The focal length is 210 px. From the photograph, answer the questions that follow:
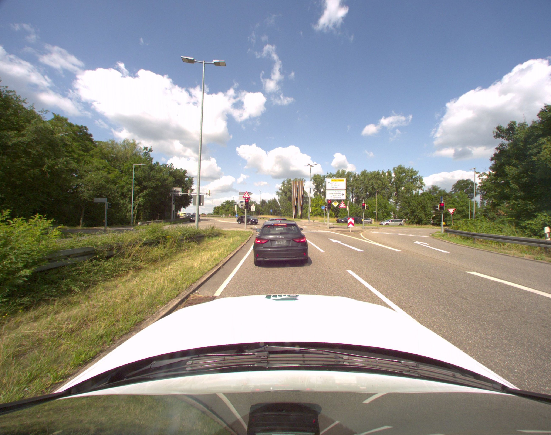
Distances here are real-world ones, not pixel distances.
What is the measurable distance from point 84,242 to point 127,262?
952 millimetres

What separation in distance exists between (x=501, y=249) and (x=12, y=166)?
28700 mm

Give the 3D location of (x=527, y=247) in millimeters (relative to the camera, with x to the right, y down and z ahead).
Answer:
(11334, 1427, 9423)

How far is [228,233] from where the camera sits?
1555 cm

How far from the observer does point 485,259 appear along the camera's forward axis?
25.3 feet

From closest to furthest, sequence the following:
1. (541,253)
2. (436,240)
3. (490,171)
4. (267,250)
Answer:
(267,250) < (541,253) < (436,240) < (490,171)

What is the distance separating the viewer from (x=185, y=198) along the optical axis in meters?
46.9

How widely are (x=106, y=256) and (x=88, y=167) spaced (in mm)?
26589

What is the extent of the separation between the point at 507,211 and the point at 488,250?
51.8ft

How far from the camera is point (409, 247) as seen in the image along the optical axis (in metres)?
9.88

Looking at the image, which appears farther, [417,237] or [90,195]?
[90,195]

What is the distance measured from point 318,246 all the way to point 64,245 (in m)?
8.81

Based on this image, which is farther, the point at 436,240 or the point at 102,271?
the point at 436,240

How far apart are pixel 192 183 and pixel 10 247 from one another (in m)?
57.1

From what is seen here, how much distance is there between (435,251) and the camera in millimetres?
9067

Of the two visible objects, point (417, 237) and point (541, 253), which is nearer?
point (541, 253)

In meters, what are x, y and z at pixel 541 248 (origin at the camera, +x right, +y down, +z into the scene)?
(10.26, 1.23, 8.06)

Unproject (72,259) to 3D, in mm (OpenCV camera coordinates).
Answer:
(-3932, 810, 3916)

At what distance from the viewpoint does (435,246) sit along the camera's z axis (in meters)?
10.6

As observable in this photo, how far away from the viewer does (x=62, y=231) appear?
3.61m

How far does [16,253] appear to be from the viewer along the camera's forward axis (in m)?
3.01

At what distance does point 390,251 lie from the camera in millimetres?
8945

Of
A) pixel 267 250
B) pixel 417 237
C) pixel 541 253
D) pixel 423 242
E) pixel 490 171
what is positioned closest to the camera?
pixel 267 250
